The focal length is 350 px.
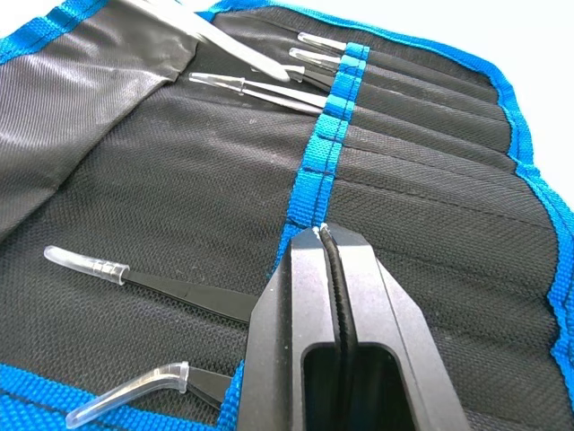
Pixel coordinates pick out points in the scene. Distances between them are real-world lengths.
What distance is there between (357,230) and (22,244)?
10.8 centimetres

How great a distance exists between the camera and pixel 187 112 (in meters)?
0.151

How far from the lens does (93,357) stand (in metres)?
0.094

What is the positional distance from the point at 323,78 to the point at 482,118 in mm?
85

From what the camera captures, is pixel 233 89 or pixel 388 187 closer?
pixel 388 187

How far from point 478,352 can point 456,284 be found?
0.069 ft

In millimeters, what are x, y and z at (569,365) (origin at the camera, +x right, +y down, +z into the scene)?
(86, 47, 105)

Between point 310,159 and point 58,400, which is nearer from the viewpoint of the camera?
point 58,400

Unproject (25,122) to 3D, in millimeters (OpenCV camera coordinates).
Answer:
(-101, -34, 134)

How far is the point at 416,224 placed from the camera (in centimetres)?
12.3

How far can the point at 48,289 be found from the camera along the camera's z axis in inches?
4.05

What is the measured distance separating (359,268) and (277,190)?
6.3 centimetres

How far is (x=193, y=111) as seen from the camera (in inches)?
5.94

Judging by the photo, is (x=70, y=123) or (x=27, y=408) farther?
(x=70, y=123)

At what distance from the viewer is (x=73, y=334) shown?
9.7 centimetres

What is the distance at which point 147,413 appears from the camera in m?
0.085

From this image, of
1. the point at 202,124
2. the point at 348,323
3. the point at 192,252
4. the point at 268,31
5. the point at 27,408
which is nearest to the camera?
the point at 348,323

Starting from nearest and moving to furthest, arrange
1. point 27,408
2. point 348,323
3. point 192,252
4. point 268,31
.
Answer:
point 348,323
point 27,408
point 192,252
point 268,31

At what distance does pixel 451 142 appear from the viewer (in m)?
0.162

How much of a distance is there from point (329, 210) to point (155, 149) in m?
0.070

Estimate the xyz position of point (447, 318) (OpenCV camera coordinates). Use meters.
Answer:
(0.050, 0.033, 0.109)

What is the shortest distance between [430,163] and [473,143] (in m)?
0.039

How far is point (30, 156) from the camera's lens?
0.121 meters
